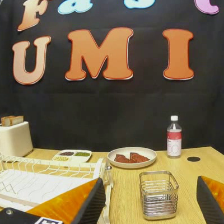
Which is the far one, the rack near 32,178 or the basket near 159,195?
rack
Find the distance between the spot at pixel 41,94 and the camera. (Unit: centimeters) Leave out the unit.
95.5
What's the distance between the basket near 159,195 and the rack near 32,178 in centimeters? Leave out the unit.
39.9
What distance separates the spot at pixel 99,108 from the spot at pixel 172,52 in centimeters? Leave out the unit.
48.8
Answer this for the image: the spot at pixel 18,24 closer to the camera than the spot at pixel 94,153?
No.
Work out how far the spot at pixel 116,0 is from the camera's viewpoint. (Unit: centimeters) Leave out the unit.
86.0
need distance the spot at pixel 116,0 to the spot at pixel 41,94
(Unit: centimeters) Leave out the unit.
72.4
Depth estimate for the spot at pixel 172,52, please. (Unit: centimeters) Leave out the unit.
83.1
